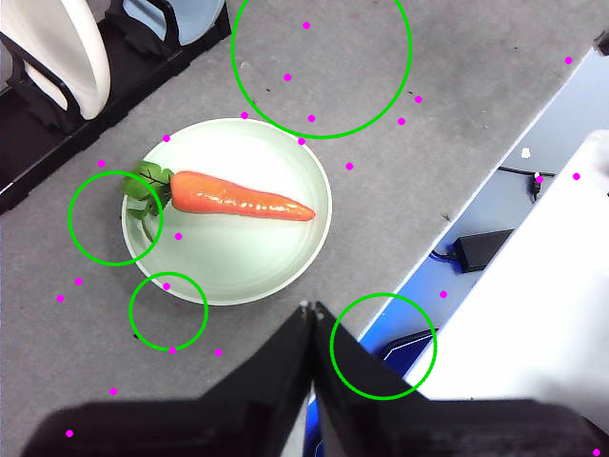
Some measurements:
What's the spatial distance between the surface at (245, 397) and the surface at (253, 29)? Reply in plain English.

Around 54.3 centimetres.

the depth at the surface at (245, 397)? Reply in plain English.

Close to 7.9 centimetres.

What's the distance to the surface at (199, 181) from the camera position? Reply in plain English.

It's about 41.5 centimetres away.

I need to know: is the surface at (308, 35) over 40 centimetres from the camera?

Yes

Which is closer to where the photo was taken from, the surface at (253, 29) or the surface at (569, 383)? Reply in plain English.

The surface at (569, 383) is closer to the camera.

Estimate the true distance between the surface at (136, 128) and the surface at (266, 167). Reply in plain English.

roughly 15.8 centimetres

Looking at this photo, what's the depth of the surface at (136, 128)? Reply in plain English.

It's 48.2 centimetres away.

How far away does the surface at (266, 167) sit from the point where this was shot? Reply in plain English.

It's about 45.2 centimetres away.

